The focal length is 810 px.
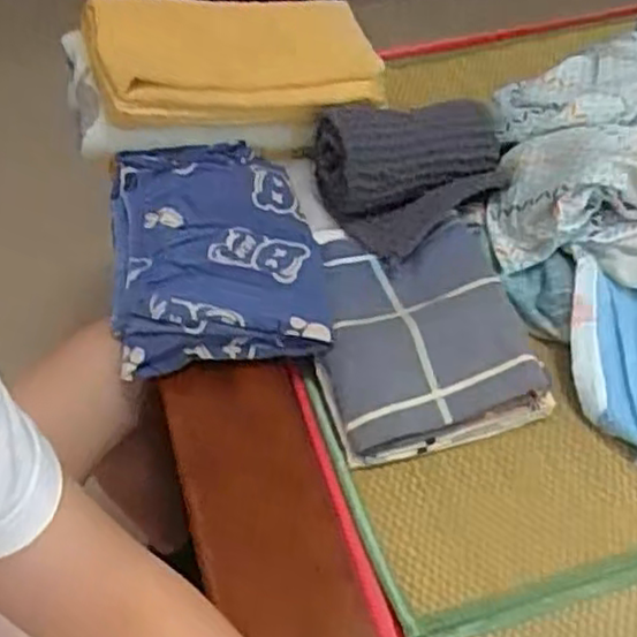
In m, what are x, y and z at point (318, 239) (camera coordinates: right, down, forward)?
(0.000, -0.085, 0.864)

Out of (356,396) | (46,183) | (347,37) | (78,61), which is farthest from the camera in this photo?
(46,183)

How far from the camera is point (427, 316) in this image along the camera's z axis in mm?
769

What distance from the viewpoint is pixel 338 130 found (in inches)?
33.00

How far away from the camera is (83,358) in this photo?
0.76 metres

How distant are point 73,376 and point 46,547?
0.40 metres

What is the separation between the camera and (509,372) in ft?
2.40

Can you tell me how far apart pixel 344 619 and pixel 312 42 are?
1.973 ft

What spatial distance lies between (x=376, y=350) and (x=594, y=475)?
0.749 feet

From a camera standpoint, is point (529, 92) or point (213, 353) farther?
point (529, 92)

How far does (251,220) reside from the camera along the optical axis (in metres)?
0.85

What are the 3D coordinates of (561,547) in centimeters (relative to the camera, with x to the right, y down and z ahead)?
(21.0, 19.8, 70.7)

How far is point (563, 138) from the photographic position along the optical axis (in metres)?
0.84

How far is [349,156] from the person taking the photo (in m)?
0.84

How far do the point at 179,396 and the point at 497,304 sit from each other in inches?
12.22

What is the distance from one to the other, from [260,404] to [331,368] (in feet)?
0.24

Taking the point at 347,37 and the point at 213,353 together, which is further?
the point at 347,37

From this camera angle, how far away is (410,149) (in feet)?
2.78

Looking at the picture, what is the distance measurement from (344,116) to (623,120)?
289mm

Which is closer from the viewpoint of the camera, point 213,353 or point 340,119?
point 213,353

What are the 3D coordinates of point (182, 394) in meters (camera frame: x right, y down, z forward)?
(-0.125, 0.070, 0.750)

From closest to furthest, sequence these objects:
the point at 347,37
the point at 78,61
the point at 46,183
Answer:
1. the point at 78,61
2. the point at 347,37
3. the point at 46,183

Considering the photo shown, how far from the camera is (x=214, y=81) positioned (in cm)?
81.5
